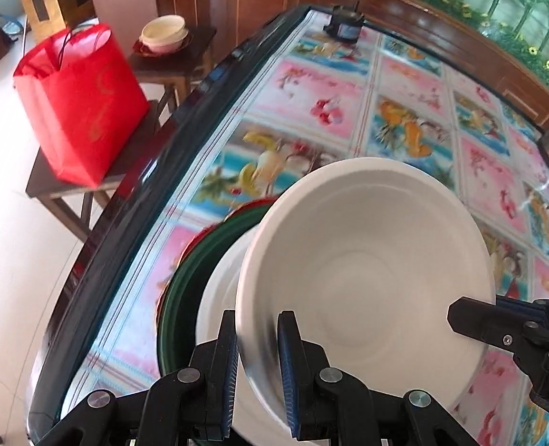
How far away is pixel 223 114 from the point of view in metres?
0.318

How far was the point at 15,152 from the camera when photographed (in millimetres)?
1118

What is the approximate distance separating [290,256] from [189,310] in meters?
0.060

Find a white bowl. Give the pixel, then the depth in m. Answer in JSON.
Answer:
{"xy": [365, 273], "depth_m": 0.157}

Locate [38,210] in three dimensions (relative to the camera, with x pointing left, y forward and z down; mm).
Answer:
(1030, 986, -84)

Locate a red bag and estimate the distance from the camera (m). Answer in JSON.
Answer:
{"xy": [84, 97], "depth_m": 0.394}

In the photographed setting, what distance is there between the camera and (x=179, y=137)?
0.954 feet

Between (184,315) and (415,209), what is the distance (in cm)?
13.4

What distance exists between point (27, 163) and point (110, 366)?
1.512 metres

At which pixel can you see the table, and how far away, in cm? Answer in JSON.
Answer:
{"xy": [403, 97], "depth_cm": 38.6}

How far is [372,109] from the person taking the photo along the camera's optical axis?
1.175 ft

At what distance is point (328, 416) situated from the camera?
2.46 inches

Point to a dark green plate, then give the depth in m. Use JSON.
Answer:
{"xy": [184, 301], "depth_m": 0.145}

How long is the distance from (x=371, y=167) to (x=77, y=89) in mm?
479

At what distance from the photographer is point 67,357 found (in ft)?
0.589

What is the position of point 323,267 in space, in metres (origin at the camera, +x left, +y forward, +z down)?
(-0.026, 0.152, 0.023)

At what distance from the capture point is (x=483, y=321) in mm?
106

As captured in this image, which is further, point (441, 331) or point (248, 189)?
point (248, 189)

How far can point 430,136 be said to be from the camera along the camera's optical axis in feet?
1.158

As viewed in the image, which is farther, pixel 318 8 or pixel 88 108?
pixel 318 8

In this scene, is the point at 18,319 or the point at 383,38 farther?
the point at 18,319
